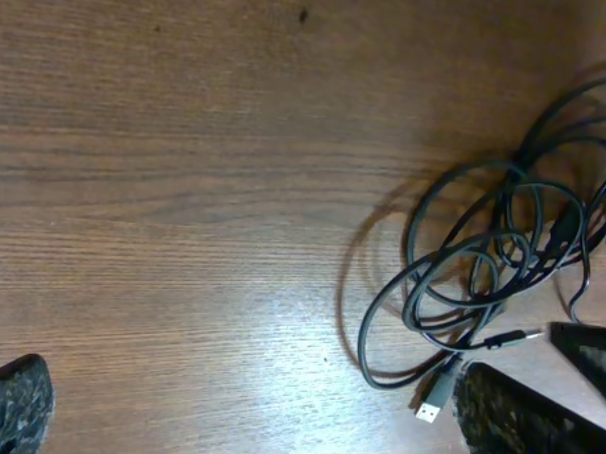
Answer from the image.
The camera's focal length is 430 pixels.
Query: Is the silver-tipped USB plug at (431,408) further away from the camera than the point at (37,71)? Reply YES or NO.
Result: YES
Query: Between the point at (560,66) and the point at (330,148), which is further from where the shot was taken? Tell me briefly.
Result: The more distant is the point at (560,66).
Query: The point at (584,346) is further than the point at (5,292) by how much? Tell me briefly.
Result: Roughly 9.4 centimetres.
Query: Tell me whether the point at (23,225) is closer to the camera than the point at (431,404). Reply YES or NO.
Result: YES
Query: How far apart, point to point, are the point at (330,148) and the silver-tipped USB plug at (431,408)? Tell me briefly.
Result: I'd say 20.3 centimetres.
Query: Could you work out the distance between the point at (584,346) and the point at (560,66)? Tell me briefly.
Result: 15.6 centimetres
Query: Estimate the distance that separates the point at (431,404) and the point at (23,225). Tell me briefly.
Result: About 27.0 centimetres apart.
